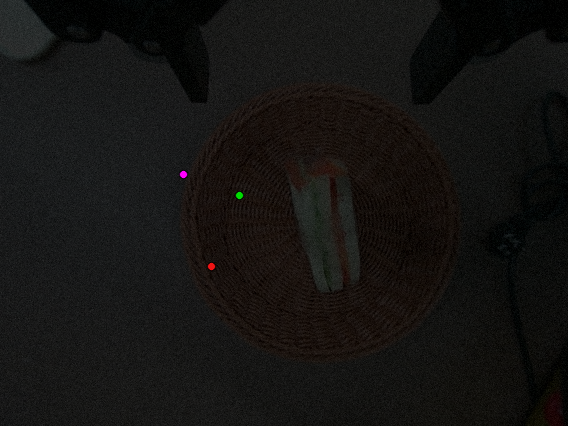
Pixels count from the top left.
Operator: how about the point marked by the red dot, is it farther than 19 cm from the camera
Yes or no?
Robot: yes
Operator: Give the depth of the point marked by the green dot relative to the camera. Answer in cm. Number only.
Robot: 39.8
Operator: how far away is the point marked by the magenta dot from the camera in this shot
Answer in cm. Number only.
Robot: 41.2
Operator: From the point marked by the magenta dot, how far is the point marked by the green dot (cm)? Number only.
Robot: 7.4
